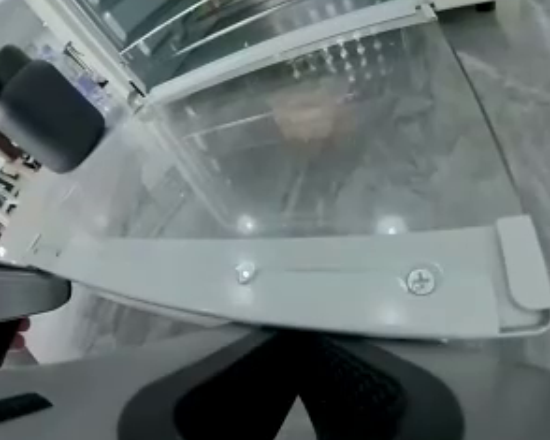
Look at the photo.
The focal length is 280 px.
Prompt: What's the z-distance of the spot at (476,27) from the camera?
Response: 6.2in

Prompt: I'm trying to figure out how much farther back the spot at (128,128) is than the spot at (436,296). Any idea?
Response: 11.7in

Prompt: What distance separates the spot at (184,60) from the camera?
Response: 13.2in

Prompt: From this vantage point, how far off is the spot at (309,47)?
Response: 8.5in

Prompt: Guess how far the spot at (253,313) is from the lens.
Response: 4.1in

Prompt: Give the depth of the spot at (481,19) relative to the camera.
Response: 6.2in

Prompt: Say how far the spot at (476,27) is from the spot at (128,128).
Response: 17.2in

